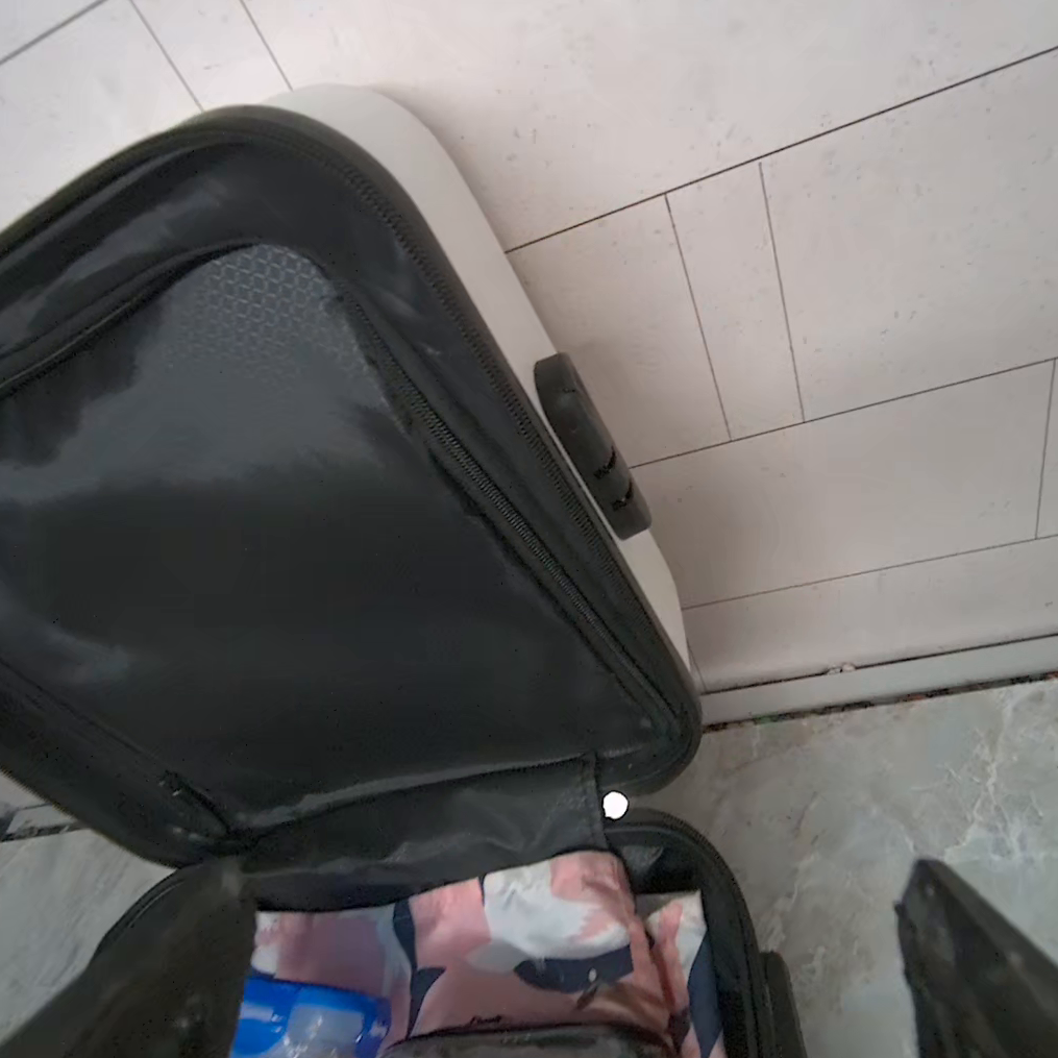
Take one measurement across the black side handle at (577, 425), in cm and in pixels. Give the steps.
Physical span ~ 7.5 cm
Edges: (543, 360), (635, 532)
Span in the image = sqrt((635 - 543)**2 + (532 - 360)**2) = 195 px
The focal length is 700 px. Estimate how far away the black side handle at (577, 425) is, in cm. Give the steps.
Depth = focal length * physical span / span in the image = 700 * 7.5 / 195 = 26.9 cm
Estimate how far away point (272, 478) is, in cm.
28.8
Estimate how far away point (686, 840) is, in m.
0.342
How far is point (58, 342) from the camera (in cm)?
25.5
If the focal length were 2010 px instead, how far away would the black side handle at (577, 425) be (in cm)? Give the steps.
Depth = focal length * physical span / span in the image = 2010 * 7.5 / 195 = 77.3 cm
